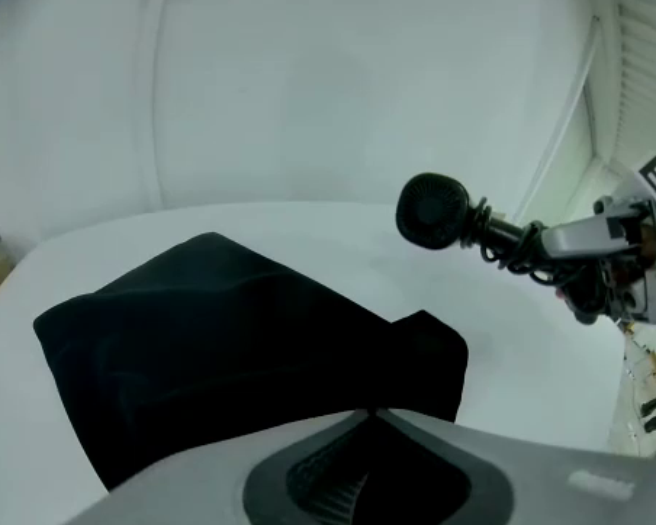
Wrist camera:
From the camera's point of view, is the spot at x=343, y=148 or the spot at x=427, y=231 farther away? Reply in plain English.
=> The farther one is the spot at x=343, y=148.
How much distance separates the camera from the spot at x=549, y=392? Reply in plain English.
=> Approximately 16.2cm.
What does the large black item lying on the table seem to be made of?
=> It seems to be made of soft fabric.
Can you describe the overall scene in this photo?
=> A black piece of fabric lies on a white table with rounded corners, in front of plain white walls. A robot arm with a dark, rounded end and looping cables reaches in from the right. Part of the camera's own gripper shows along the bottom edge.
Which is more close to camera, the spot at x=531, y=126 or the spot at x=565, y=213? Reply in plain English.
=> It looks like the spot at x=531, y=126 is nearer.
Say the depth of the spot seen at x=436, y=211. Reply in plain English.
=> It's about 18.8cm away.
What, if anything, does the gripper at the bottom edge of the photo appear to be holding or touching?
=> It seems to be touching or gripping the near edge of a dark piece of cloth.
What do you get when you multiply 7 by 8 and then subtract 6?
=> 50
